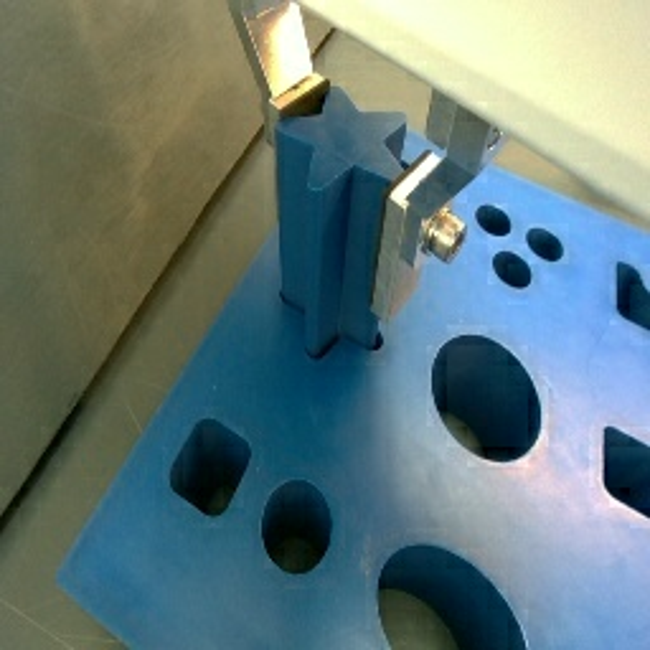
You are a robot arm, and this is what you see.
Q1. Distance of the point at x=196, y=404 from the lens? Give it in inches. Tell me briefly.
A1. Close to 5.5 inches.

Q2. Which one is farther, camera-wise: the point at x=186, y=529 or the point at x=153, y=176? Tell me briefly.
A2. The point at x=153, y=176.

Q3. depth from camera for the point at x=316, y=420
Give it in inches. Tell me briefly.
A3. 5.4 inches from the camera.

Q4. What's the distance from my viewpoint to the point at x=161, y=161? Give it in inches. Tell me briefly.
A4. Its depth is about 9.2 inches.

